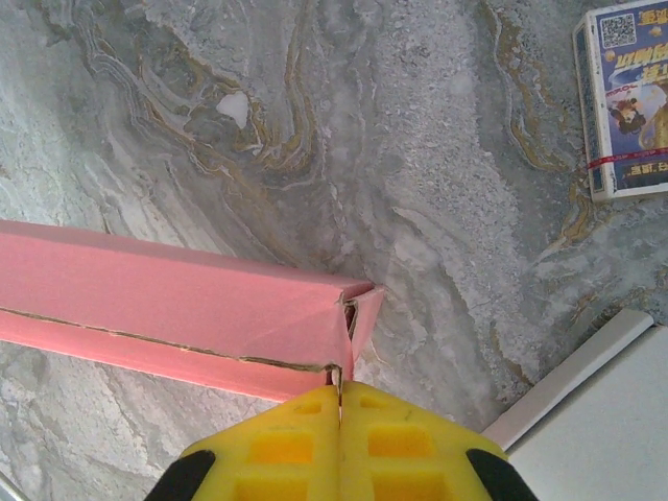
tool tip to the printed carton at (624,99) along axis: 0.13 m
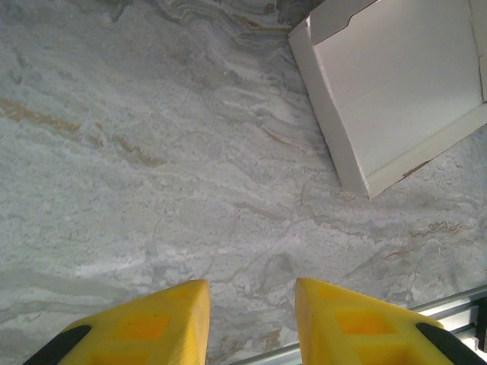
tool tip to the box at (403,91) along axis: 0.21 m
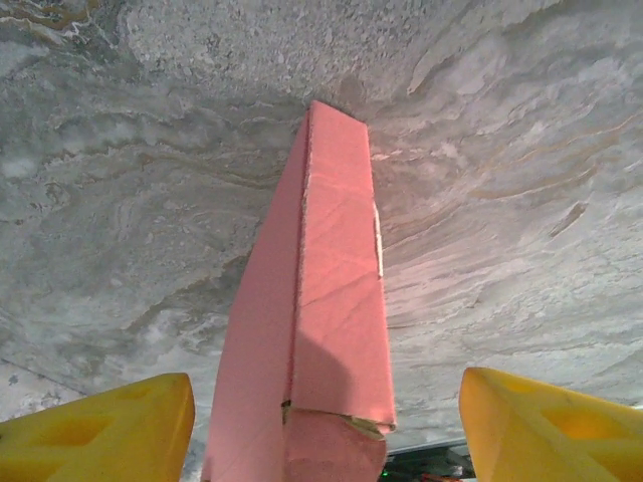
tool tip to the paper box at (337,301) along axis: 0.02 m
